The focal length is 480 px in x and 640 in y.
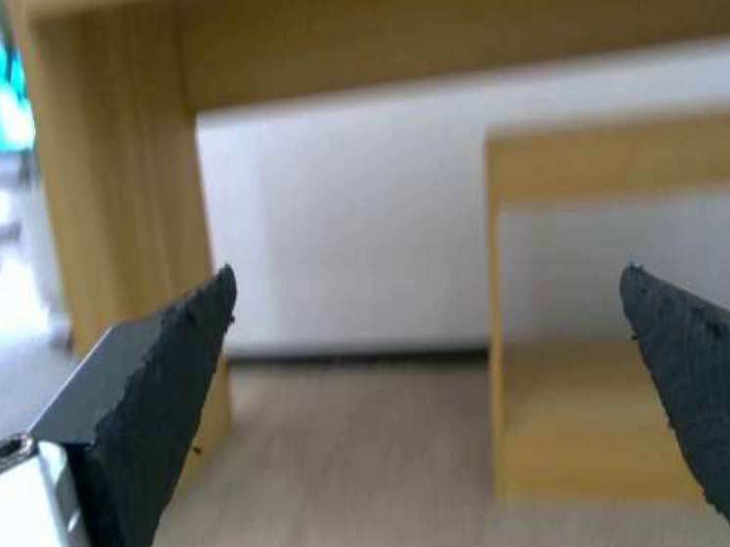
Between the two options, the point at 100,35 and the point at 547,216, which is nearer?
the point at 100,35

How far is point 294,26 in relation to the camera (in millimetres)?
968

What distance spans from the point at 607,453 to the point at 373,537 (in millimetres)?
396

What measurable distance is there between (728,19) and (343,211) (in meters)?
0.883

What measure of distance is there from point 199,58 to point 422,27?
1.577ft

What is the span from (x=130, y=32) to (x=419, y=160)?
0.669 m

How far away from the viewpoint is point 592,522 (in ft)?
2.401

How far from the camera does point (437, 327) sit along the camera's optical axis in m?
1.286

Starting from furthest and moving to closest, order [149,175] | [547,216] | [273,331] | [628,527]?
[273,331] → [547,216] → [149,175] → [628,527]

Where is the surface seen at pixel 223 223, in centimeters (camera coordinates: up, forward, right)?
(10.9, 141.0, -41.0)

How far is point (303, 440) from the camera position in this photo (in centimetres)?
107.9

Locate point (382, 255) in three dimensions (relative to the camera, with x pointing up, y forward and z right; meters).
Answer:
(0.036, 1.298, 0.048)

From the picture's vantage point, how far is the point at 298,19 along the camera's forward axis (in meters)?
0.963

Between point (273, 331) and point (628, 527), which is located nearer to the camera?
point (628, 527)

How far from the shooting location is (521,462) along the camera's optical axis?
783 mm

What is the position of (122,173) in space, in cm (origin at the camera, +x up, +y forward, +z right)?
(13.3, 86.6, -42.7)

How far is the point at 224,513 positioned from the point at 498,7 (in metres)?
0.863

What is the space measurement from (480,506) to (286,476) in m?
0.394

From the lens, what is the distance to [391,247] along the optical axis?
128.7 centimetres

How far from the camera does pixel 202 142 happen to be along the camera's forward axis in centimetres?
138.4

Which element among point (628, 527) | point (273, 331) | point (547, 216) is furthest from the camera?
point (273, 331)

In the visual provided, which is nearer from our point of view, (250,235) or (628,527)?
(628,527)

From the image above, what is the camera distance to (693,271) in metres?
1.088
